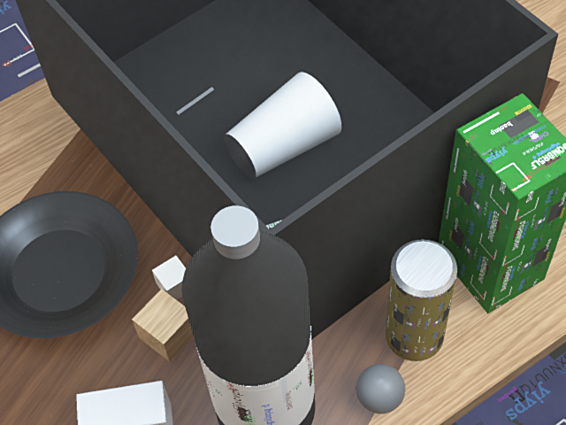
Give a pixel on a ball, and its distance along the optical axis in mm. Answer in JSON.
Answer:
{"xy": [380, 389], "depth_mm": 876}

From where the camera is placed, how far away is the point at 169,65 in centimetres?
112.4

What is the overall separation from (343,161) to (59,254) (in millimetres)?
296

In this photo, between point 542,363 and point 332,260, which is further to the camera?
point 542,363

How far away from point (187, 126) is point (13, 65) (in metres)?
1.177

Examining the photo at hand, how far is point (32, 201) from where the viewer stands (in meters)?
1.020

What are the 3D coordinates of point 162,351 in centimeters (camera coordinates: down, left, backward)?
(12.6, 10.9, -93.5)

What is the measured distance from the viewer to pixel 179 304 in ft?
3.053

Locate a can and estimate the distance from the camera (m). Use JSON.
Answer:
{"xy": [419, 299], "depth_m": 0.825}

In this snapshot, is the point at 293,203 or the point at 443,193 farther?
the point at 293,203

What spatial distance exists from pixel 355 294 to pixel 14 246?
0.337 meters

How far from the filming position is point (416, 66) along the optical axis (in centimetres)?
105.0

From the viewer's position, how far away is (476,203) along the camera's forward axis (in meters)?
0.856

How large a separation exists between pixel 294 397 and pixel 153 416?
128 millimetres

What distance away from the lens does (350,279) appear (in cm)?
90.9

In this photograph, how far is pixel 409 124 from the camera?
1.067m

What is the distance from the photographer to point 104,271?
99.2cm

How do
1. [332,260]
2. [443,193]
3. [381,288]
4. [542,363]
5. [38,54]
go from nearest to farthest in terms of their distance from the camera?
[332,260], [443,193], [381,288], [38,54], [542,363]

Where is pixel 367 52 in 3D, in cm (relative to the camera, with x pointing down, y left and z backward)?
(-17.3, -9.1, -111.9)
